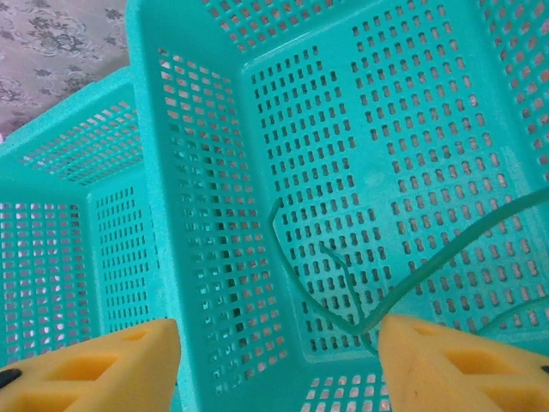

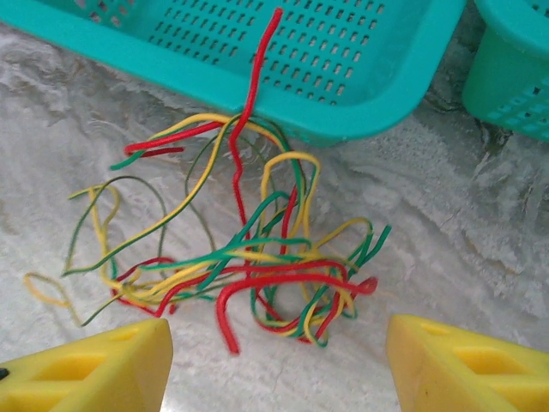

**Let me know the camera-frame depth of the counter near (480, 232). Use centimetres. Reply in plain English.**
The depth is 20.9 cm.

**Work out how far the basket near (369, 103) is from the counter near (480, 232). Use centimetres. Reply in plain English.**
Approximately 13.7 cm.

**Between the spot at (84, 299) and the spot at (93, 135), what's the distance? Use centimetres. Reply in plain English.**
My estimate is 12.6 cm.

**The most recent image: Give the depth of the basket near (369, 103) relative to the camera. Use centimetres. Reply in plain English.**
It's roughly 12.5 cm from the lens.

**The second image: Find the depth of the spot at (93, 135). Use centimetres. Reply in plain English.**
About 26.2 cm.

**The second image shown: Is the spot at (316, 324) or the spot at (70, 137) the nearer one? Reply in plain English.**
The spot at (316, 324) is closest.

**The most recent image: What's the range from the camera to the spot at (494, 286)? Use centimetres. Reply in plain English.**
20.0 cm from the camera.

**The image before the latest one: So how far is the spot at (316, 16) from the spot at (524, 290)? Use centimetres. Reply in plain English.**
Around 25.9 cm.

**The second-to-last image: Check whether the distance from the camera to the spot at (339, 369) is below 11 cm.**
no

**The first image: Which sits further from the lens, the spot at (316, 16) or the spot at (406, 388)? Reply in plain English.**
My answer is the spot at (316, 16).

